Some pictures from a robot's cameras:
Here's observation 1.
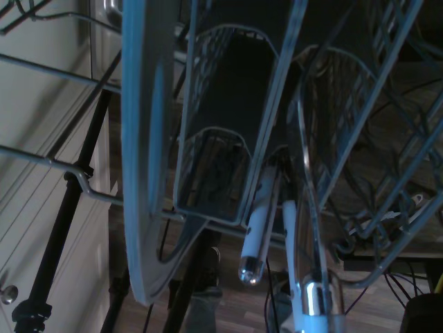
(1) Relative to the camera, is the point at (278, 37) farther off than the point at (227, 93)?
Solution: No
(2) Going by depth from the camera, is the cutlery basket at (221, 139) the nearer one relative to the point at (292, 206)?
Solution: No
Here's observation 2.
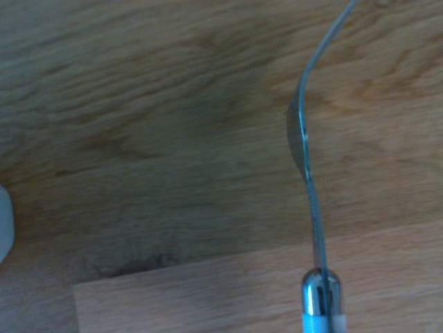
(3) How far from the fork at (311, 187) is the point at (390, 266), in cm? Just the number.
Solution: 4.5
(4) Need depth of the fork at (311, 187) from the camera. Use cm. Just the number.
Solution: 17.3
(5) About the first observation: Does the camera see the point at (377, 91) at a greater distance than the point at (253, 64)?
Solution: No
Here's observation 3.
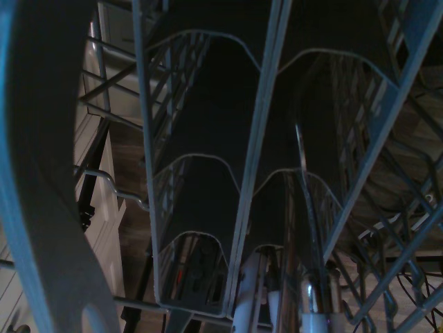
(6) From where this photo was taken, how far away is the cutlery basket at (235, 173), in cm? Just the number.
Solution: 17.5
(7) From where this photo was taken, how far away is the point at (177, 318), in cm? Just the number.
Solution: 25.2
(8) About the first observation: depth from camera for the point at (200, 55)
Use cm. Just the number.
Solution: 20.6
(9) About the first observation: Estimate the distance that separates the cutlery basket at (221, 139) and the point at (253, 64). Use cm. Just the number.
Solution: 5.7
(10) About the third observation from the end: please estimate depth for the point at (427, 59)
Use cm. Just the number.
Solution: 95.3
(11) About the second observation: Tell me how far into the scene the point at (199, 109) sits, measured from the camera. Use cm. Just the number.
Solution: 17.8
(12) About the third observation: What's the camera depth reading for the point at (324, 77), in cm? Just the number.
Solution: 22.9
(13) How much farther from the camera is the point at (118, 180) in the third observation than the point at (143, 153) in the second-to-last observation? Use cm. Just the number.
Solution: 118.4
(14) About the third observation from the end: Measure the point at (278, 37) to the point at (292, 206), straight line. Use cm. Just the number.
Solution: 10.5
